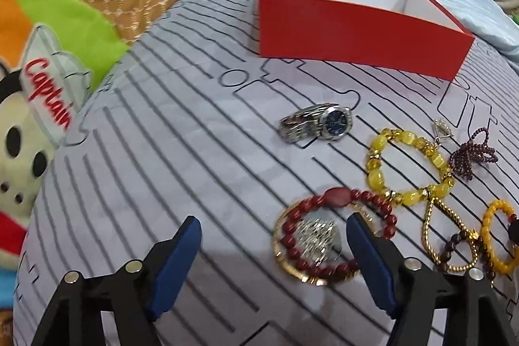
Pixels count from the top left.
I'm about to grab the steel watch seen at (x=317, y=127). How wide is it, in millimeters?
about 24 mm

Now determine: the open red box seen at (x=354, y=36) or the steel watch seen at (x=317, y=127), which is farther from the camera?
the open red box

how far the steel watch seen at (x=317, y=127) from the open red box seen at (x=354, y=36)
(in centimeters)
about 10.2 cm

